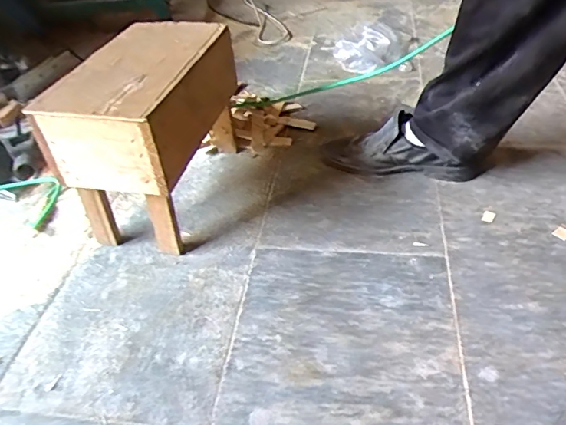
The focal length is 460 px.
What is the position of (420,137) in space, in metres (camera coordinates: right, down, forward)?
(0.239, -0.130, 0.803)

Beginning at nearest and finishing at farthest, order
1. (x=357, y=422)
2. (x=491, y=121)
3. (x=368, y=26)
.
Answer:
(x=357, y=422)
(x=491, y=121)
(x=368, y=26)

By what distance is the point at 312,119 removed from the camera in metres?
1.034

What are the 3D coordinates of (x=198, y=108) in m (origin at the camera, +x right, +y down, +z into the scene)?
(-0.129, -0.159, 0.706)

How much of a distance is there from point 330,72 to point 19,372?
0.935 metres

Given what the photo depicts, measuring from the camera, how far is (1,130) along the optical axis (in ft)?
3.485

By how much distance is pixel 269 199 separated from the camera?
0.856 meters

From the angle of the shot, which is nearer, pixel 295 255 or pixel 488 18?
pixel 488 18

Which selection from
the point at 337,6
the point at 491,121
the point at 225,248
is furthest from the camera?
the point at 337,6

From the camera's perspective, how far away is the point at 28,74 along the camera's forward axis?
114.8 cm

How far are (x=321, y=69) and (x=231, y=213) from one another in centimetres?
55.7

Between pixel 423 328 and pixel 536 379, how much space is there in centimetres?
14.1

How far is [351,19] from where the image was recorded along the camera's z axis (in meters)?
1.424

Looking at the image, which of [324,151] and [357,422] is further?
[324,151]

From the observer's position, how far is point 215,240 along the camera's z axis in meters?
0.785

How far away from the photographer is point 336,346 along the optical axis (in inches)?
24.26

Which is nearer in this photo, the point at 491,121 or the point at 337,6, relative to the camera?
the point at 491,121

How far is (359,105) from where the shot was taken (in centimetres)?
107.8

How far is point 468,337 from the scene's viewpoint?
61.1 cm

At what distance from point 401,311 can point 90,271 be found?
0.507 metres

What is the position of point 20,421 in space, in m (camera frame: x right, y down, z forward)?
(-0.331, 0.264, 0.583)

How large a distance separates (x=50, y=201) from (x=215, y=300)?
443 millimetres

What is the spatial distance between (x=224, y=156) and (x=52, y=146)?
0.366 m
